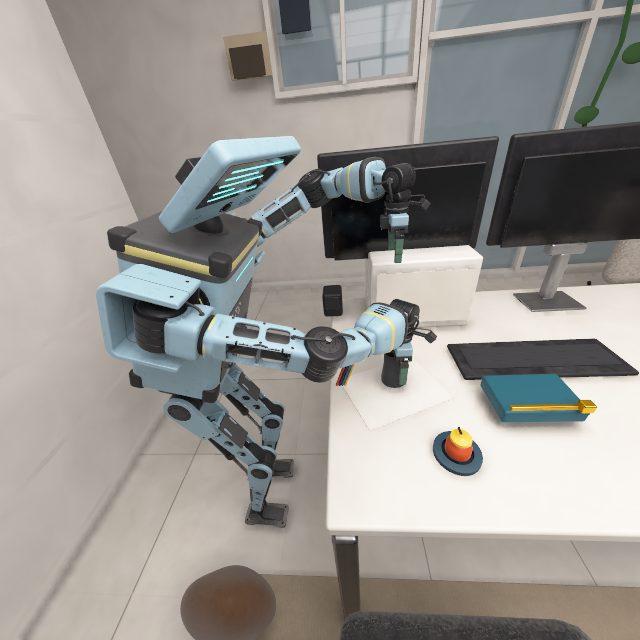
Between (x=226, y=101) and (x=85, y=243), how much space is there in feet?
6.451

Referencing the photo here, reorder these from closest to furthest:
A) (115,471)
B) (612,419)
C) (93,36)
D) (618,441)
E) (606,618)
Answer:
(618,441)
(612,419)
(606,618)
(115,471)
(93,36)

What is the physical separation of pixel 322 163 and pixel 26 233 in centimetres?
121.9

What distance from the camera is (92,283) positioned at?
1420mm

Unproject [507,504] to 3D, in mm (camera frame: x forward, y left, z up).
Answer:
(611, -408, -401)

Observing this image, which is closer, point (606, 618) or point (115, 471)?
point (606, 618)

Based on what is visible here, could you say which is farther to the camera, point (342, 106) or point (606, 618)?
point (342, 106)

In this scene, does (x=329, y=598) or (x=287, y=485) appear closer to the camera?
(x=329, y=598)

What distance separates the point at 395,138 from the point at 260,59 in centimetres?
128.3

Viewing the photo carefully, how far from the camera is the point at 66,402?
49.66 inches

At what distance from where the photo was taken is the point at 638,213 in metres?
1.036

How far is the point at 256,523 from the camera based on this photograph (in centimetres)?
129.3

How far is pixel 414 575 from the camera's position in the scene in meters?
1.113

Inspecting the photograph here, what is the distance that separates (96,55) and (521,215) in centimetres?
351.0

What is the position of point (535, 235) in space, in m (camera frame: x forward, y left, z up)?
(1.097, -0.842, 0.330)

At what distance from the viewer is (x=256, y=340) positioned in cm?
55.4

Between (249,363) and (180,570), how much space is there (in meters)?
1.223

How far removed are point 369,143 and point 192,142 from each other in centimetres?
169.4

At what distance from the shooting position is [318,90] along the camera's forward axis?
7.732 ft

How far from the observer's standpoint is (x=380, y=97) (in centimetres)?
244.7

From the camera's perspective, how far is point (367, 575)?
1125 millimetres

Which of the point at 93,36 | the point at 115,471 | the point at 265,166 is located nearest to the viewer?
the point at 265,166

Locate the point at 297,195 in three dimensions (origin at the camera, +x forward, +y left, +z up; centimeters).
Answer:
(93.0, 7.5, 41.2)
